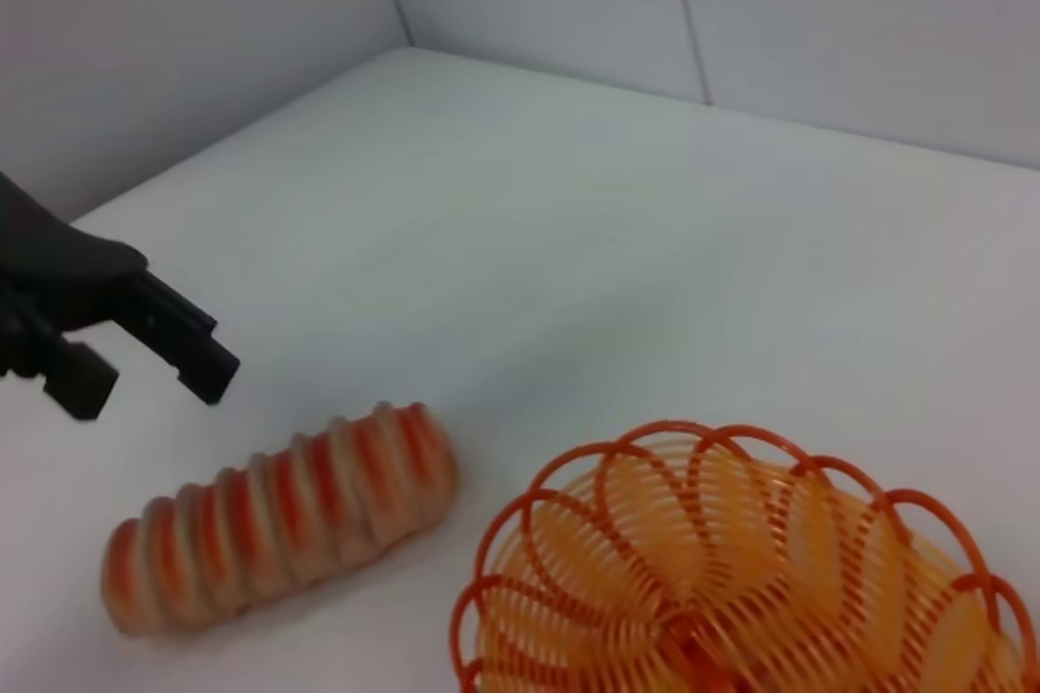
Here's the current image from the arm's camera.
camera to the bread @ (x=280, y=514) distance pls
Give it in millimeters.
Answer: 405
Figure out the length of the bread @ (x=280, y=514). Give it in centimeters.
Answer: 14.1
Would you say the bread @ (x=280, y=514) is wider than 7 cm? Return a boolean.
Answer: False
